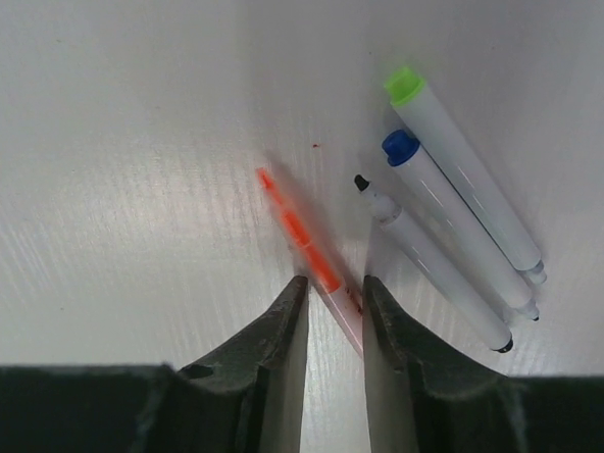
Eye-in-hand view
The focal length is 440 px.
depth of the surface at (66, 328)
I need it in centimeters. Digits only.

16.9

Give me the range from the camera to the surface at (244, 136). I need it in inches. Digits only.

4.7

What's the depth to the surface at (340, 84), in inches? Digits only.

4.3

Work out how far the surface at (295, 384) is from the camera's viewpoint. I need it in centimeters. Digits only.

11.9

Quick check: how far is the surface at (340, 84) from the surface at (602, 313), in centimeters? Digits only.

12.1

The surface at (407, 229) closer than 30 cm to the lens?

Yes.

